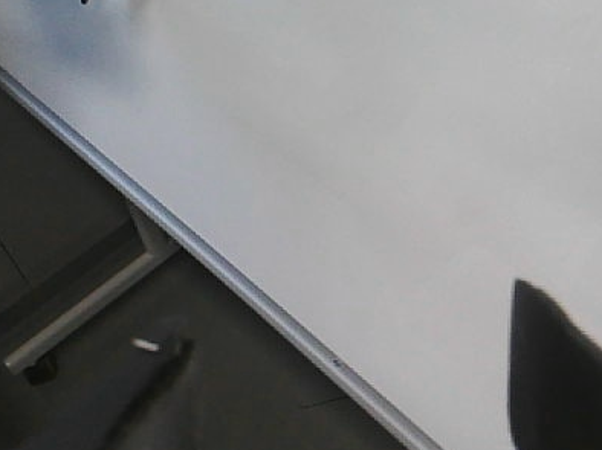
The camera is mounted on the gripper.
Query: From the tips of the fingers, how far forward along the approach axis is the rail seen at <242, 279> in centimeters?
Result: 39 cm.
